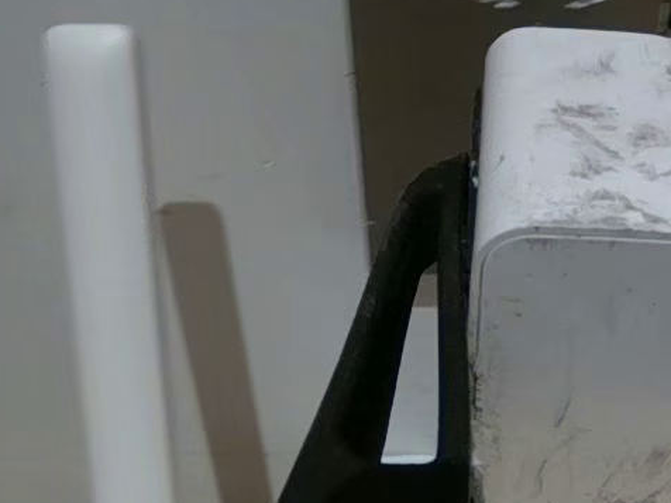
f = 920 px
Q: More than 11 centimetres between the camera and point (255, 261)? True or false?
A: True.
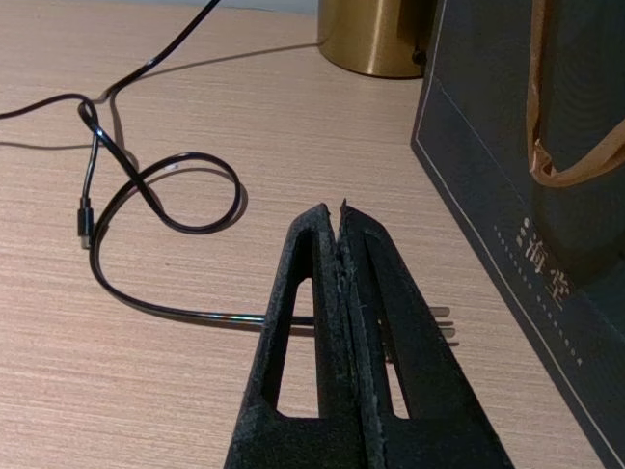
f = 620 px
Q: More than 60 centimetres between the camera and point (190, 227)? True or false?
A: False.
